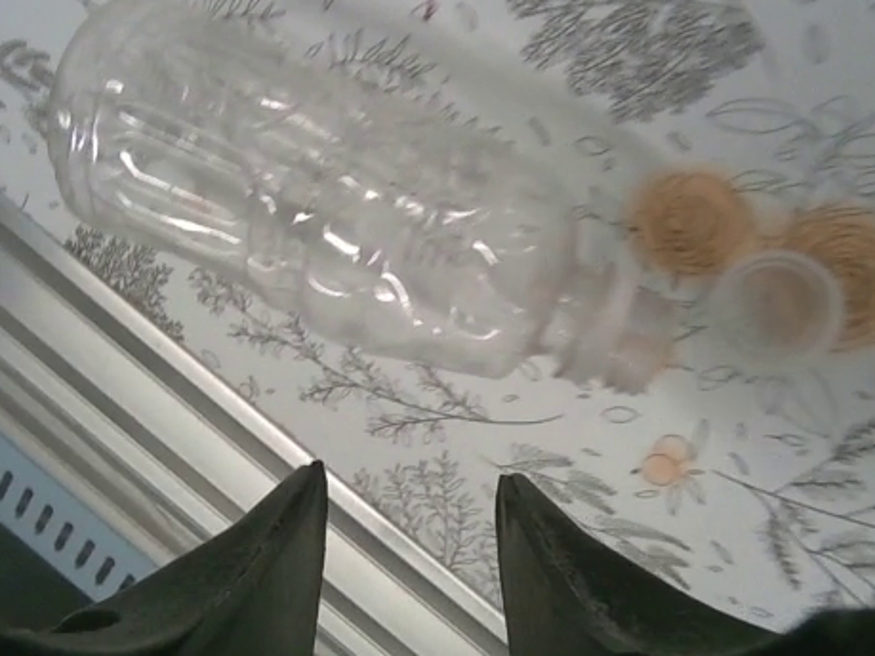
### Sweeping a ruler's edge bottom-to-top across the picture, which object does it meet first, the colourless bottle located at x=321, y=201 or the white cap located at x=778, y=300?
The white cap.

### If the white cap located at x=778, y=300 shifted slightly right in the frame, would the horizontal distance between the white cap located at x=778, y=300 and the colourless bottle located at x=321, y=201 shrink?
No.

### A person faces the camera. To push the white cap located at x=778, y=300 toward the colourless bottle located at x=321, y=201, which way should they slide it, their right or left?
Right.

